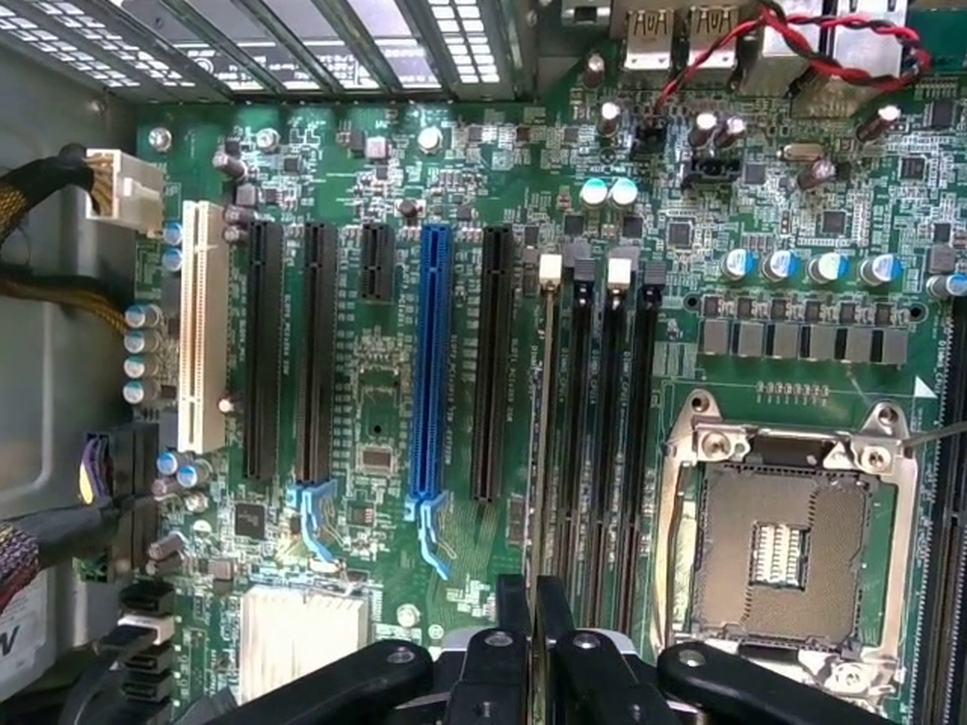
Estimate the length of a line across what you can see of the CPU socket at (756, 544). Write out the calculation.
Physical size ≈ 7.9 cm
Opposite edges: (652, 534), (910, 559)
Apparent size = sqrt((910 - 652)^2 + (559 - 534)^2) = 259 px
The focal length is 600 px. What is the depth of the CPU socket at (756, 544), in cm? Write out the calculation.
Distance = focal length * physical size / apparent size = 600 * 7.9 / 259 = 18.3 cm
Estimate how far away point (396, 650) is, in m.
0.093
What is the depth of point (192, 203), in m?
0.198
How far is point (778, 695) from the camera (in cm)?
8.3
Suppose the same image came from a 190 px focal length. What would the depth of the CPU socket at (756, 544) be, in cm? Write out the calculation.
Distance = focal length * physical size / apparent size = 190 * 7.9 / 259 = 5.8 cm
